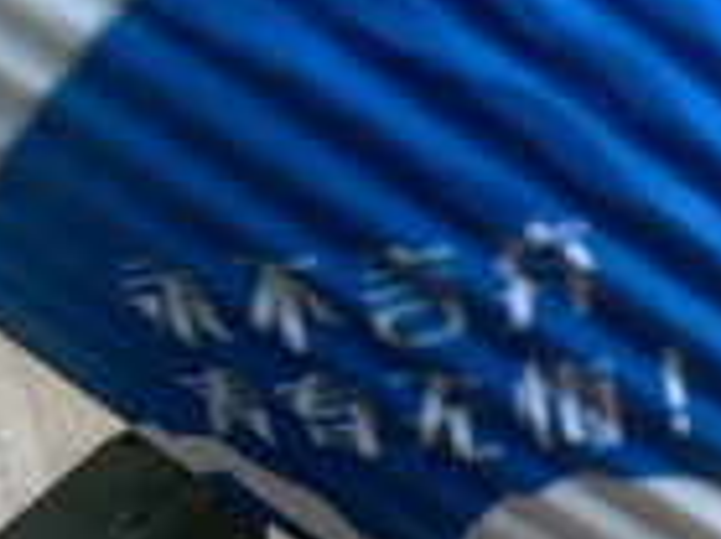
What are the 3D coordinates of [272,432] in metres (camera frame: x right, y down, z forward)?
(-0.004, 0.007, 0.051)

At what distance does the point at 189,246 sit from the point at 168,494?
5.5 centimetres

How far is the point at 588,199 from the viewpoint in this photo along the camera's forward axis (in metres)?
0.042

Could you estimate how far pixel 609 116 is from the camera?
0.132ft

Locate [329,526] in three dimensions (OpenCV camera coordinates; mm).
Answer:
(-2, 14, 64)

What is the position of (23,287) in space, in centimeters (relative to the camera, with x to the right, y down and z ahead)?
(-1.5, 0.1, 5.8)

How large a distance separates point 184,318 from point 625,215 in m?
0.018

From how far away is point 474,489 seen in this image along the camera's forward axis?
1.89 inches

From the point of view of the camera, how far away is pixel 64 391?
0.156 metres

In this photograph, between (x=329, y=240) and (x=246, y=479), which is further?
(x=246, y=479)

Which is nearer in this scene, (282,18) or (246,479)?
(282,18)

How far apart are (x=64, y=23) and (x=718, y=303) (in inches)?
1.01

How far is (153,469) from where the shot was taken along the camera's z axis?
0.101 metres

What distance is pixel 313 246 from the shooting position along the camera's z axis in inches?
1.73

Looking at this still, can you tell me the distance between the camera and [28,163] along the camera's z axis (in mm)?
46

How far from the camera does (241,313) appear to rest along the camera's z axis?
4.7 cm

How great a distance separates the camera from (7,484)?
0.143 metres

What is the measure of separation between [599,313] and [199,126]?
0.62 inches
